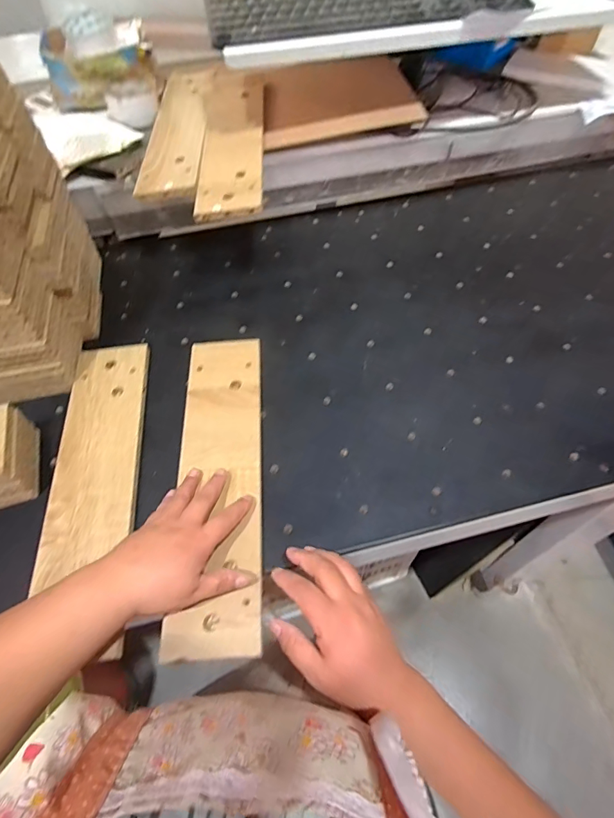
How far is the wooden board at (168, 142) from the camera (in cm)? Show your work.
Opposite edges: (183, 71), (163, 200)
Real span ≈ 21.1 cm
Span in the image = √((183 - 163)² + (200 - 71)²) = 131 px
Focal length ≈ 440 px
Depth = focal length × real span / span in the image = 440 × 21.1 / 131 = 70.9 cm
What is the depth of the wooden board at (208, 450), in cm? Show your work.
Opposite edges: (216, 341), (208, 661)
Real span ≈ 35.8 cm
Span in the image = √((216 - 208)² + (661 - 341)²) = 320 px
Depth = focal length × real span / span in the image = 440 × 35.8 / 320 = 49.2 cm
